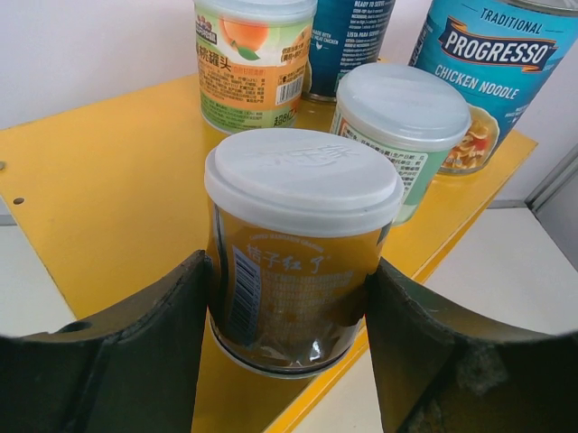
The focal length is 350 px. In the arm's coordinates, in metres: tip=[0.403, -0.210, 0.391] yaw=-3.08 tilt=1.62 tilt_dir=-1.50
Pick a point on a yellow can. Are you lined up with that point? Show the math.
Yellow can: pixel (302, 180)
Where the gripper would land, going straight down: (286, 260)
Offset right in the picture: about -0.002 m
Offset up in the picture: about -0.011 m (as if seen from straight overhead; perspective puts the point's pixel above the landing spot)
Picture right, in the arm's axes = (cos(yaw), sin(yaw)) = (cos(-3.08), sin(-3.08)) = (-0.998, -0.062)
Picture up, in the arm's axes = (-sin(yaw), cos(yaw)) = (0.062, -0.998)
Move = offset right * picture right + offset up * picture up = -0.002 * (-0.998, -0.062) + (-0.011) * (0.062, -0.998) = (0.001, 0.011) m
Goal = tip + move = (0.403, -0.210) + (0.001, 0.011) = (0.404, -0.199) m
Distance to move = sqrt(0.001^2 + 0.011^2) = 0.011 m
Lined up (within 0.02 m)? 0.011 < 0.02, so yes
